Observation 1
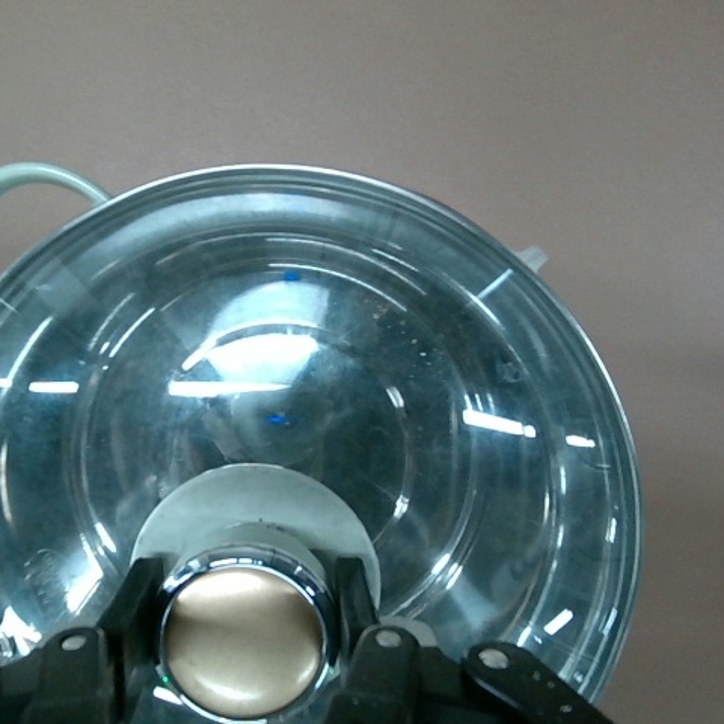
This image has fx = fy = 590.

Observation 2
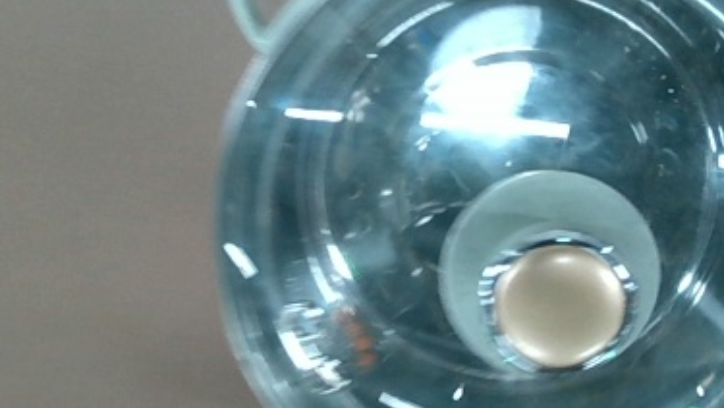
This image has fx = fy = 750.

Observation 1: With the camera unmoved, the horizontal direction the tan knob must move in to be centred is right.
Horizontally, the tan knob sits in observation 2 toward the right.
